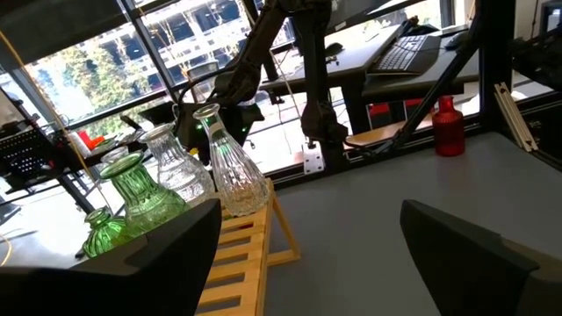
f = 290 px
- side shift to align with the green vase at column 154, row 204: Left: 6.0 inches.
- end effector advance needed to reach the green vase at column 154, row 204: 7.2 inches.
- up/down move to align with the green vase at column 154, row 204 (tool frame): Down: 3.8 inches.
